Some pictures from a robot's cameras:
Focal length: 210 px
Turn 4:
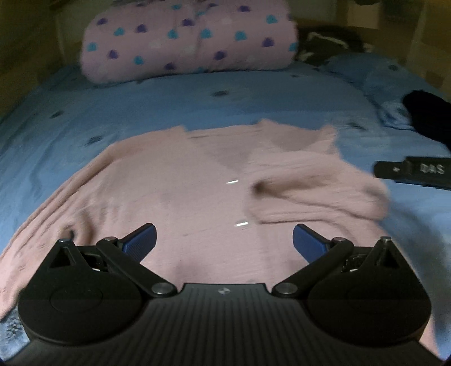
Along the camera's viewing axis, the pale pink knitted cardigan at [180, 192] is 27.9 cm out.
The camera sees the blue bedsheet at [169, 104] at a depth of 52.7 cm.
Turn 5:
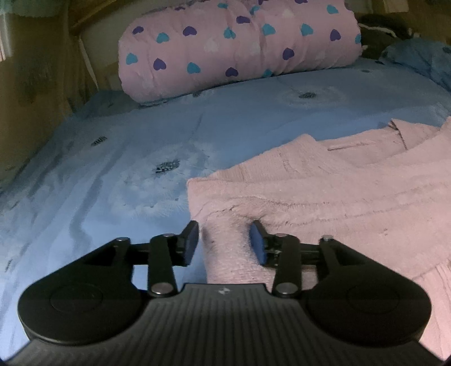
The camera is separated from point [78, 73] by 95.9 cm.
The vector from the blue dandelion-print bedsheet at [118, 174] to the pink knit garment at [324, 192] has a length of 32.2 cm.
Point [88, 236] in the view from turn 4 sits 21.0 cm from the camera.
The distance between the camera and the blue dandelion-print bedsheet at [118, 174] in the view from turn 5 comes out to 33.8 cm.
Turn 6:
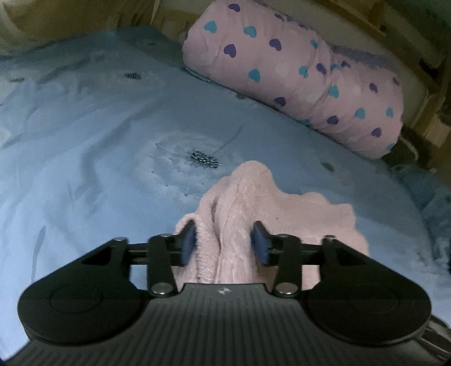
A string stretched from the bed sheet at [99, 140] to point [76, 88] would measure 22.2 cm.
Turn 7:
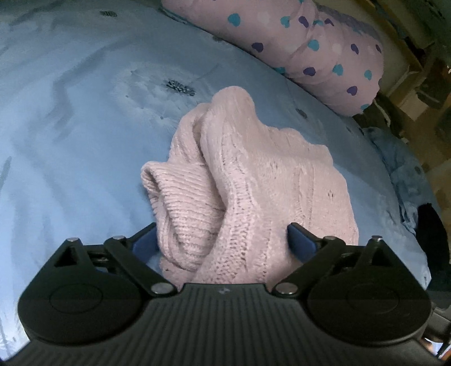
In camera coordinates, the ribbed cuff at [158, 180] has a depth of 13.7 cm.
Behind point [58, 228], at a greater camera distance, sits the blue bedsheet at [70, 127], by 5.0 cm.
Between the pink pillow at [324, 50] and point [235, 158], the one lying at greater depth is the pink pillow at [324, 50].
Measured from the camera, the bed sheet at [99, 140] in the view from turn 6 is 26.5 cm away.
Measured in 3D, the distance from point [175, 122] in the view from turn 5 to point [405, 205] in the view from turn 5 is 47.5 cm.
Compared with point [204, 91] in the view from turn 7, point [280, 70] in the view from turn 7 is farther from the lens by 32.6 cm.
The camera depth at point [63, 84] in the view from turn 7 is 17.7 cm.
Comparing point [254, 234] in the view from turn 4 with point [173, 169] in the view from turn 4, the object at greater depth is point [173, 169] in the view from turn 4.
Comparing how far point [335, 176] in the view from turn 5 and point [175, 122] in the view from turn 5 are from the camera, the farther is point [175, 122] in the view from turn 5.
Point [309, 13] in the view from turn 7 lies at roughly 49.2 cm from the camera.
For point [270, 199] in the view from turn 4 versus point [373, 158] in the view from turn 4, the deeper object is point [373, 158] in the view from turn 4.
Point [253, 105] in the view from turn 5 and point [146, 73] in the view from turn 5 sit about 38.7 cm from each other.
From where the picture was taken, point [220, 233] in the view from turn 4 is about 22.8 cm away.
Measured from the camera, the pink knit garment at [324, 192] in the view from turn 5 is 16.7 cm away.
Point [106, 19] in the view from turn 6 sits 71.3 cm from the camera.
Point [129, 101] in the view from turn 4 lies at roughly 56.1 cm from the camera.
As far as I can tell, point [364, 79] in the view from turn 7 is 57.6 cm from the camera.
